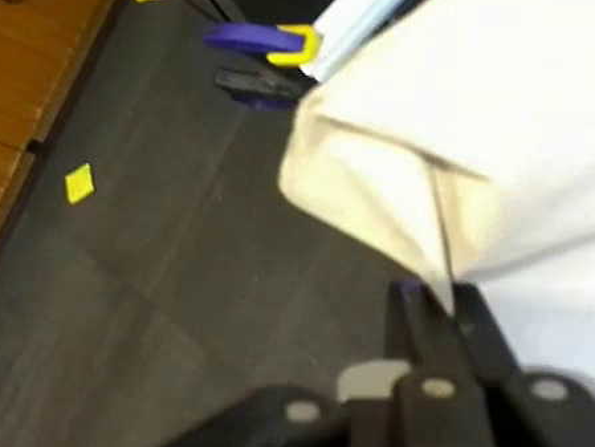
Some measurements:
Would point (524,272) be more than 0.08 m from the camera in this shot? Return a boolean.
true
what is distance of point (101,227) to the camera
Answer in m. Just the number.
2.18
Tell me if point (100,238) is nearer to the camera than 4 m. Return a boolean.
true
